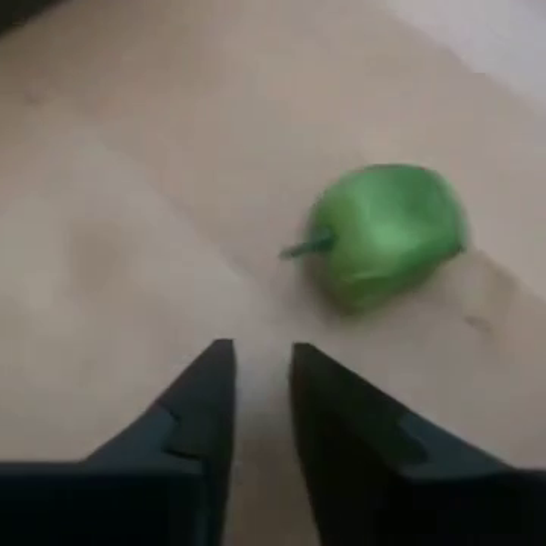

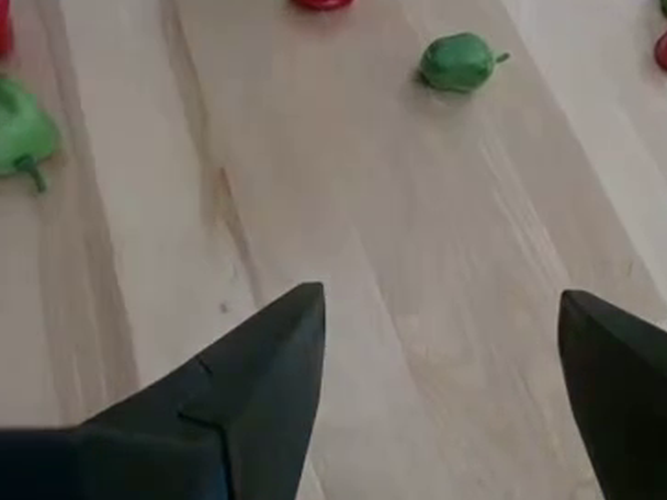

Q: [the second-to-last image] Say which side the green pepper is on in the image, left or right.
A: right
